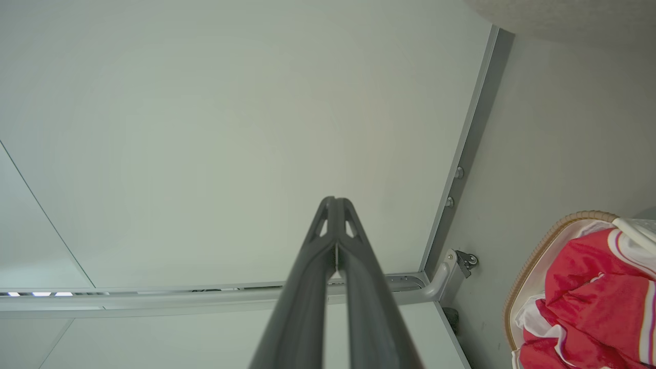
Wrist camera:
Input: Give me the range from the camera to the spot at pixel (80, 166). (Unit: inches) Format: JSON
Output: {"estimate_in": 23.2}
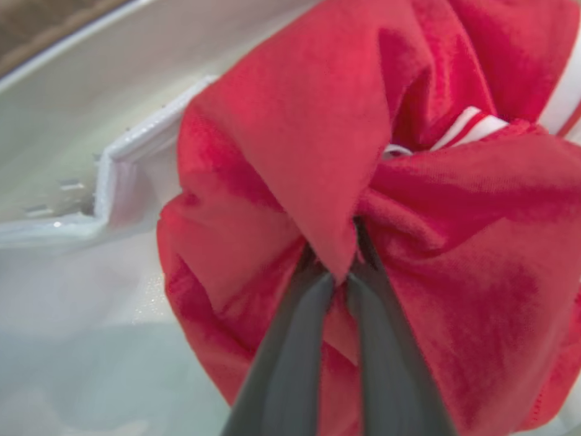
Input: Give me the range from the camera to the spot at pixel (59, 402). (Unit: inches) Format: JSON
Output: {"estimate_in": 5.1}
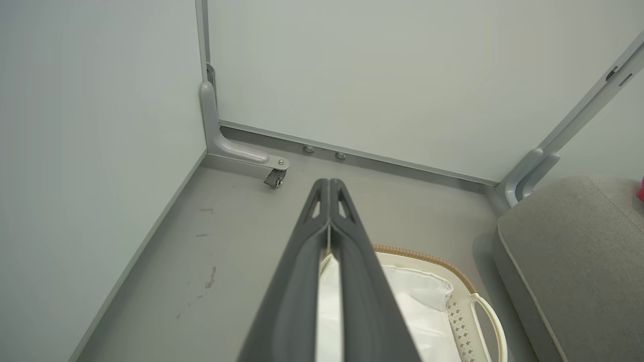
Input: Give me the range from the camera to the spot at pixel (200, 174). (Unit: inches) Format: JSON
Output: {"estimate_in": 25.8}
